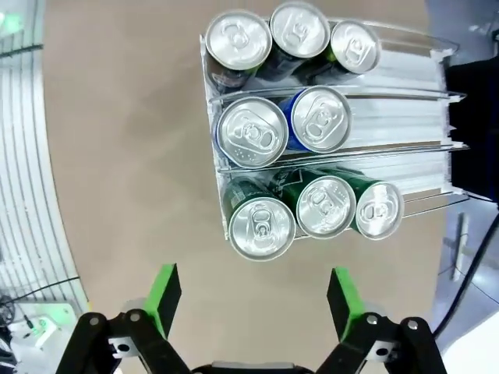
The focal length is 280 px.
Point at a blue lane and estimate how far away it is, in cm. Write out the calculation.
Position in the image: (320, 118)
Edges: (313, 87), (321, 152)
Size in the image = √((321 - 313)² + (152 - 87)²) = 65 px
True size ≈ 5.0 cm
Depth = focal length × true size / size in the image = 280 × 5.0 / 65 = 21.5 cm
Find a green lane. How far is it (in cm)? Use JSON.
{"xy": [261, 227], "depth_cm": 21.1}
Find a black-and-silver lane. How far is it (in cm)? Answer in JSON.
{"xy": [421, 72], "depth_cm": 34.2}
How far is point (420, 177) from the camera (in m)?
0.375
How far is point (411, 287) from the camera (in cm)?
42.1
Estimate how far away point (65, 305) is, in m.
0.467
